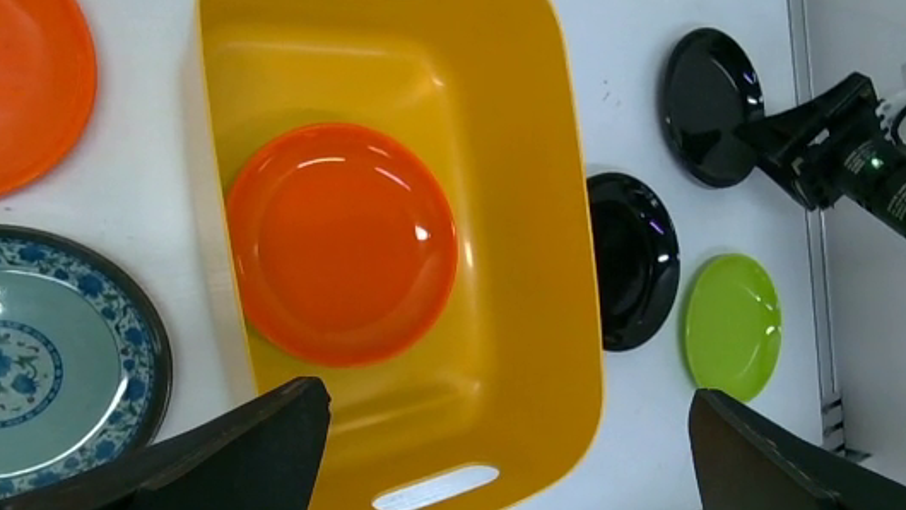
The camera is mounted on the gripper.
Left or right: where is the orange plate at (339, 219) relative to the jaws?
Left
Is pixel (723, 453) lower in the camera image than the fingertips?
Yes
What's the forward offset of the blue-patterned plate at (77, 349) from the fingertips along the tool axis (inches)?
Approximately 5.0 inches
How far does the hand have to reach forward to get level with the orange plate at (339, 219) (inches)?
Approximately 9.0 inches
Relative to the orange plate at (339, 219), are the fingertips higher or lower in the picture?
Lower
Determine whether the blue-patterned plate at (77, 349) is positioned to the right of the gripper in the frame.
No
